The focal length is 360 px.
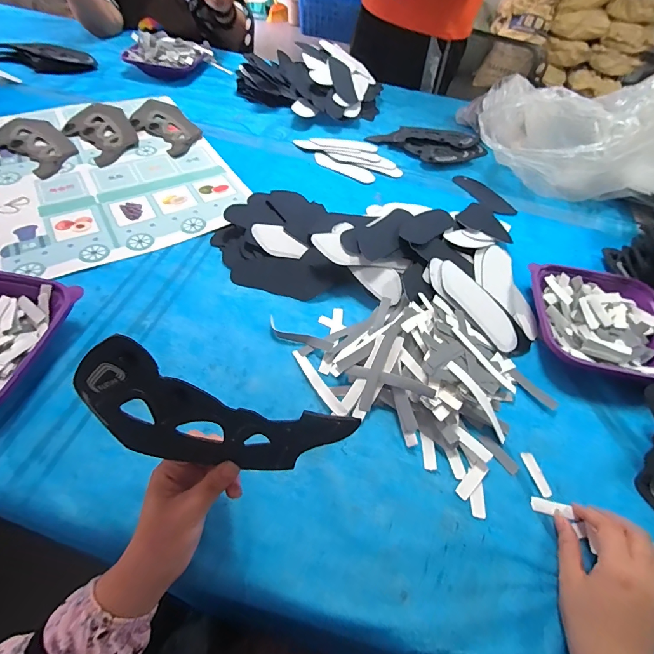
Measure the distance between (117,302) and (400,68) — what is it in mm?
1059

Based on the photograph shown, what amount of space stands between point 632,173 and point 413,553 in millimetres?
723

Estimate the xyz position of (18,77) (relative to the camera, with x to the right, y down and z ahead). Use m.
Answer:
(-0.655, -0.529, 0.775)

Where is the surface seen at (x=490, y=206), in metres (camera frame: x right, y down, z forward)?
(0.301, -0.221, 0.671)

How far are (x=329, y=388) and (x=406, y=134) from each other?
62.9 cm

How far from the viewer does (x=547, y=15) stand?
2.071 metres

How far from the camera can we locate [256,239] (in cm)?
53.8

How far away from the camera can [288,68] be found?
0.825 meters

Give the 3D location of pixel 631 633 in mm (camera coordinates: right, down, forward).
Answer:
(234, 236, 280)

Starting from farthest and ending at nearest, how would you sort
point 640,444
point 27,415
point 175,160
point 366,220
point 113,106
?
point 113,106
point 175,160
point 366,220
point 640,444
point 27,415

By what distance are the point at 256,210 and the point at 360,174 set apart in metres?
0.248

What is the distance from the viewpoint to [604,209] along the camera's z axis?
0.697 metres

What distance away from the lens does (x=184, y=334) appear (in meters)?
0.459

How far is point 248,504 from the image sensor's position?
0.346 metres

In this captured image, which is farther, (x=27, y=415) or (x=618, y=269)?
(x=618, y=269)

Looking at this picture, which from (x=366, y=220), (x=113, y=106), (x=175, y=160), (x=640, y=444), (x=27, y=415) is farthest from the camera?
(x=113, y=106)

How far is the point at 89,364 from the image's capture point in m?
0.257

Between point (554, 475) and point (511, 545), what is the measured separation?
3.88 inches

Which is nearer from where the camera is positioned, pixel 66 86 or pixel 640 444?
pixel 640 444

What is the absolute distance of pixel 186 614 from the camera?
0.389 metres

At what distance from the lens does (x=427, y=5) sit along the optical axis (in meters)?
0.862

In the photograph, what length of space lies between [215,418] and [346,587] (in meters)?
0.190

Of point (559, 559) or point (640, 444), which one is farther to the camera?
point (640, 444)
